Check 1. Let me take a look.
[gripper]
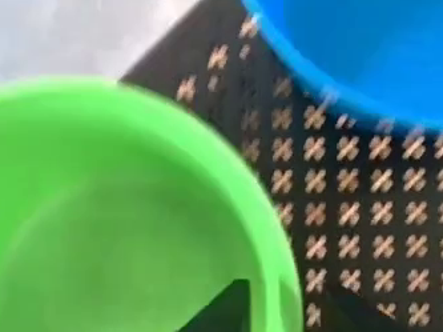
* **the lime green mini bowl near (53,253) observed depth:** 6 inches
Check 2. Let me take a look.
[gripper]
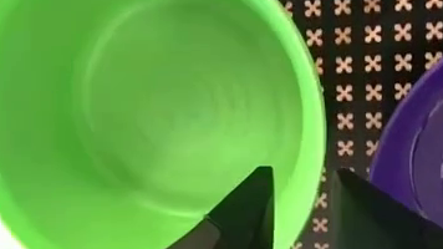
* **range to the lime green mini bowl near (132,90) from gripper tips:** 4 inches
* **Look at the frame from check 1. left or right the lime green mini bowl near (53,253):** Left
